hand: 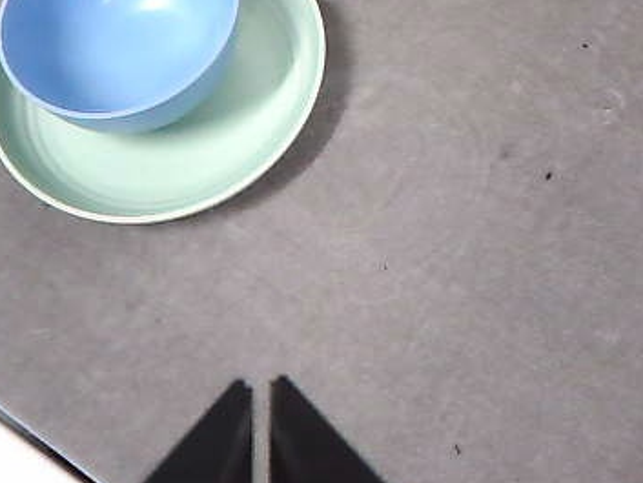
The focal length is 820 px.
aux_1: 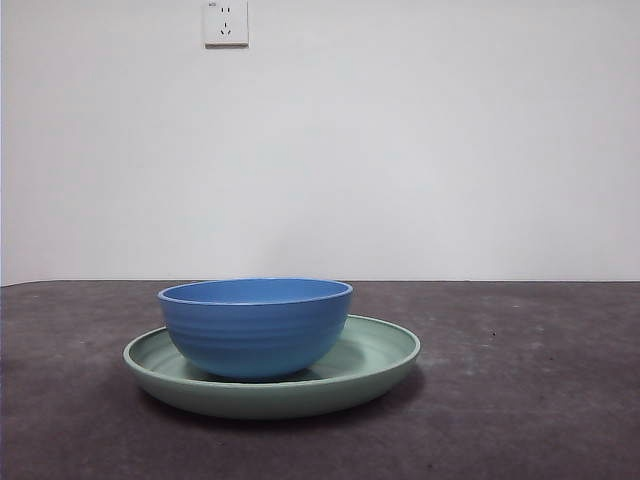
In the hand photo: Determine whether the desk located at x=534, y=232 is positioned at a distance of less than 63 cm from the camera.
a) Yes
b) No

a)

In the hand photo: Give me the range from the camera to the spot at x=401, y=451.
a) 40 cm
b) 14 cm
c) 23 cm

a)

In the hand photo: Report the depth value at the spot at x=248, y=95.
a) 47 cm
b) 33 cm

a)

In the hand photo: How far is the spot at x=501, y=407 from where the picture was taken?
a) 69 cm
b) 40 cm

b)

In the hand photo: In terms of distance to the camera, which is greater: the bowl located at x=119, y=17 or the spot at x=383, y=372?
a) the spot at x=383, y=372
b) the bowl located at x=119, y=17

b)

